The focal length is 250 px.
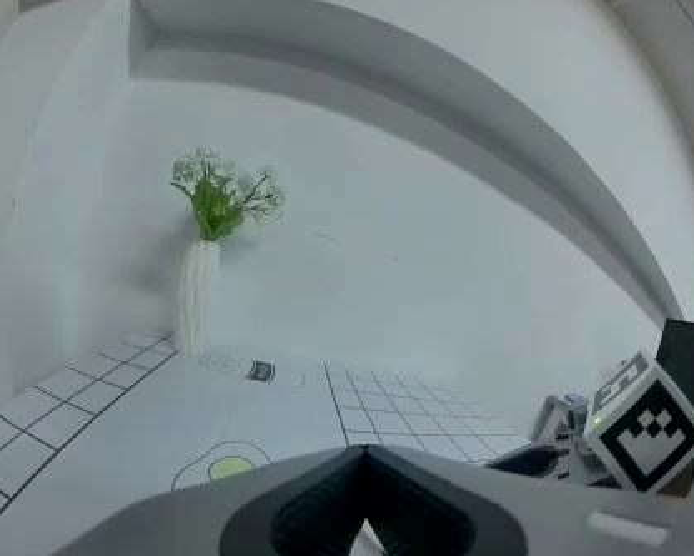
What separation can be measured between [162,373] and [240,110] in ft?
1.734

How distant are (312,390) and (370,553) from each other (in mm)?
288

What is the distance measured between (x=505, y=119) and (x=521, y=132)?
2.51 inches

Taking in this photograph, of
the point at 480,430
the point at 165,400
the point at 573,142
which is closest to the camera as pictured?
the point at 165,400

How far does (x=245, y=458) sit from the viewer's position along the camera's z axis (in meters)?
0.198

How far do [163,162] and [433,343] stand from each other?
29.67 inches

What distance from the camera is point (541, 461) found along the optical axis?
0.476 ft

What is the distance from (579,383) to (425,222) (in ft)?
3.394

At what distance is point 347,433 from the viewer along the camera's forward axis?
284mm

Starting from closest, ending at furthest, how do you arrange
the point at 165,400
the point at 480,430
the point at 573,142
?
the point at 165,400 < the point at 480,430 < the point at 573,142

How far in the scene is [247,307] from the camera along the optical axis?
20.35 inches

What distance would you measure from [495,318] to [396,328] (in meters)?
0.311

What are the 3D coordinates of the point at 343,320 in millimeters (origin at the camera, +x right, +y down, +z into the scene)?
(-8, 95, 559)

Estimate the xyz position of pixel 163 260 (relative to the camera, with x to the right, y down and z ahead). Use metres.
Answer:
(-0.382, -0.049, 0.477)

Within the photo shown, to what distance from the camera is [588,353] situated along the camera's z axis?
2.526 feet

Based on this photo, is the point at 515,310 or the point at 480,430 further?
the point at 515,310

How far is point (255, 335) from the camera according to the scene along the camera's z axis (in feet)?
1.711

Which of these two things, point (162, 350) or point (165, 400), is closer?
point (165, 400)

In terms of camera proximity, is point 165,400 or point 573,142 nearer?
point 165,400

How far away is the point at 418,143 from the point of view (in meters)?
0.572

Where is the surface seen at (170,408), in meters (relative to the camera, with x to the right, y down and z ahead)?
(-0.213, 0.143, 0.239)

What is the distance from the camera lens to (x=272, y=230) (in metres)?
0.522

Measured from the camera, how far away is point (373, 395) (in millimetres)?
430
